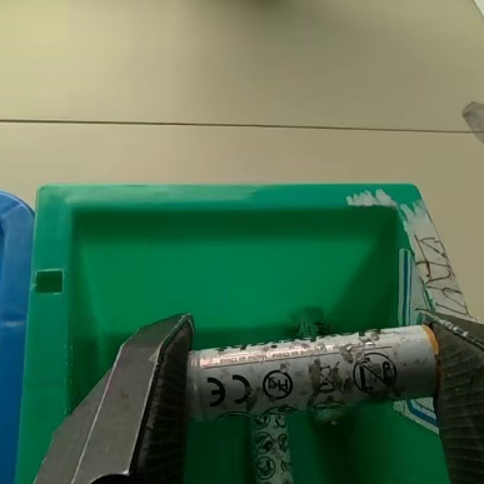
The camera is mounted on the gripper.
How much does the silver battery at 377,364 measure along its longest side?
Probably 46 mm.
